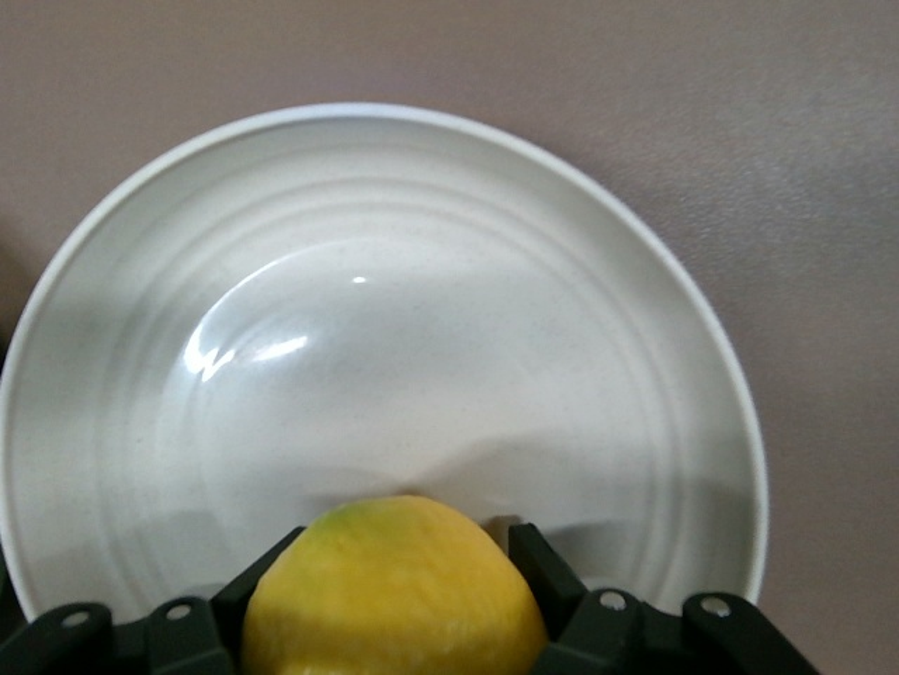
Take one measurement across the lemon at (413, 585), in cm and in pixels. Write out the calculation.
Physical size ≈ 5.7 cm
Opposite edges: (257, 585), (527, 585)
Apparent size = 527 − 257 = 270 px
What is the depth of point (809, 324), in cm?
15.0
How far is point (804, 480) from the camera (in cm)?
15.5
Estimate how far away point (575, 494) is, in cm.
15.6
